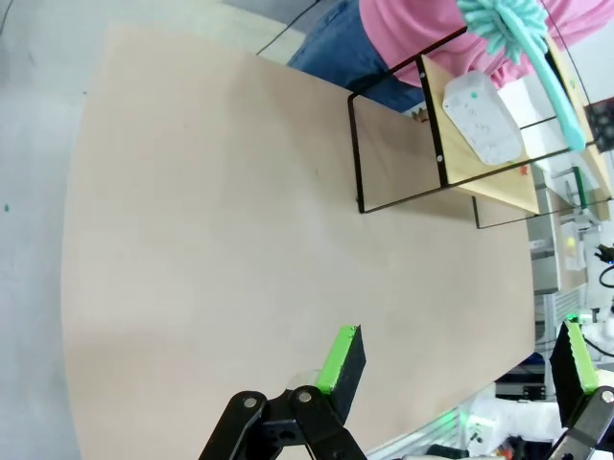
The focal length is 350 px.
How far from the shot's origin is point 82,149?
0.308 m

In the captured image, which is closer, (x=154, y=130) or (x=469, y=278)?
(x=154, y=130)

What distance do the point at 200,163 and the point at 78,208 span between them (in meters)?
0.164

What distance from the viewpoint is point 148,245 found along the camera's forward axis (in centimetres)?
34.9

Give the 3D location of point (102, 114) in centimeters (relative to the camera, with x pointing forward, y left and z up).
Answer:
(32.6, 24.4, 15.4)

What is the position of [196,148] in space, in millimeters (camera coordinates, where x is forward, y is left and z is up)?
(411, 150, 127)

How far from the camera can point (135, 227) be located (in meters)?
0.341

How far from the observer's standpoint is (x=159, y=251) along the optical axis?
357 millimetres

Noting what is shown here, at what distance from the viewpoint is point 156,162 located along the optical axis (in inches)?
14.57

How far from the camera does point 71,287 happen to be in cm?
27.9

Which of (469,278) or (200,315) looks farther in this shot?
(469,278)

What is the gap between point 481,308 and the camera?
854 millimetres

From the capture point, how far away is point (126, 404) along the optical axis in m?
0.293

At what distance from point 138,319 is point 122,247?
3.05 inches

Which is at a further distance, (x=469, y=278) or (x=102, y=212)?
(x=469, y=278)

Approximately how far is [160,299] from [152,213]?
0.096 metres

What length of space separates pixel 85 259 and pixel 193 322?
0.139 m

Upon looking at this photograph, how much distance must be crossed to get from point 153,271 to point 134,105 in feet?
0.667

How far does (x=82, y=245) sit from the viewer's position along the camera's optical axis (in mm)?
296

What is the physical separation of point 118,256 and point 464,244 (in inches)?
31.97

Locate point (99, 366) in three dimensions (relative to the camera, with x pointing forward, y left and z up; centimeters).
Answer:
(28.3, 21.2, -11.7)
